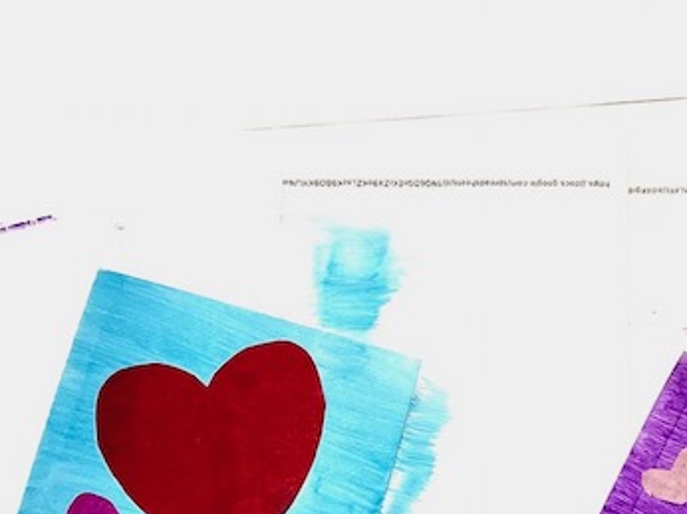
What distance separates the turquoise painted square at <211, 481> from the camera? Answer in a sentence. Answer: The camera is separated from the turquoise painted square at <211, 481> by 0.654 m.
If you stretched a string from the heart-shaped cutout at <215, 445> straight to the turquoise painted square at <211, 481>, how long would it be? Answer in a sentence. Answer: As the crow flies, the heart-shaped cutout at <215, 445> to the turquoise painted square at <211, 481> is 0.011 m.
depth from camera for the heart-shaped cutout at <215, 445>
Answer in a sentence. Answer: The distance between the lens and the heart-shaped cutout at <215, 445> is 0.656 m.
